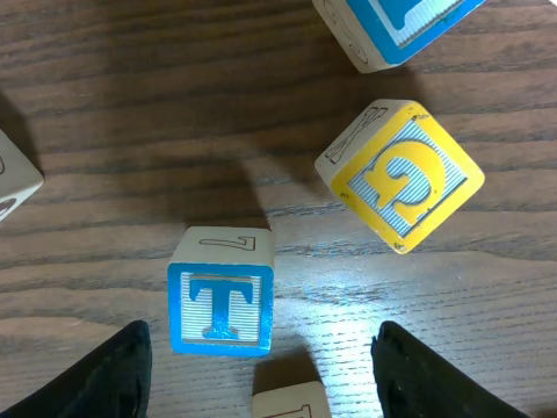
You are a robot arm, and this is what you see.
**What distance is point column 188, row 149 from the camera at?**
12.4 centimetres

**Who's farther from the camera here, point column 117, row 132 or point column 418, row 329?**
point column 418, row 329

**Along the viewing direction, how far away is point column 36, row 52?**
11.4 centimetres

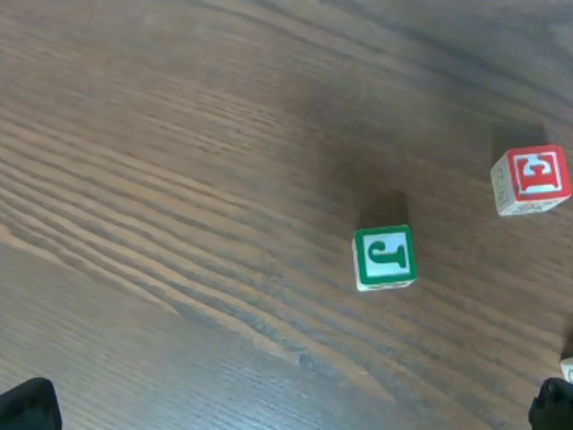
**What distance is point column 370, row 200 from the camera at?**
29.8 centimetres

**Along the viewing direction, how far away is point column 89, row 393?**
28.6 centimetres

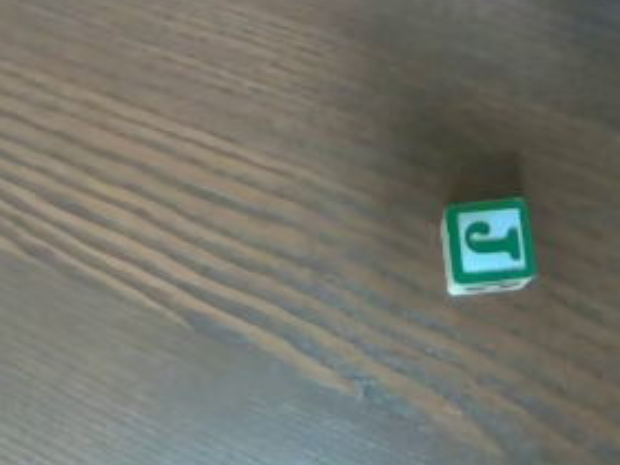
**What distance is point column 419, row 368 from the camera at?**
28.5 centimetres

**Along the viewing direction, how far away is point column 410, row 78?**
31.1 centimetres

